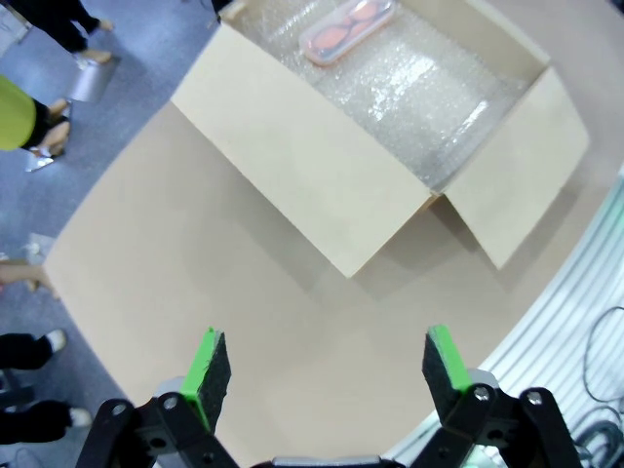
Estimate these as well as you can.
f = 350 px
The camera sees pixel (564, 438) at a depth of 6 centimeters.
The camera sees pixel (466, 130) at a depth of 43 centimeters.
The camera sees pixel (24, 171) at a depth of 156 centimeters.
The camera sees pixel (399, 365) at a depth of 43 centimeters.
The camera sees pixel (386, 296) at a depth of 44 centimeters.
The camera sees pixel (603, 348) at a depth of 52 centimeters.
